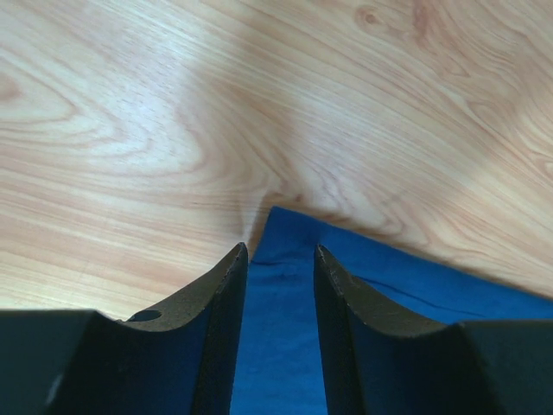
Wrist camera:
For this image, determine the depth of the blue cloth at (279, 372). Answer in a sentence.
The depth is 206 mm.
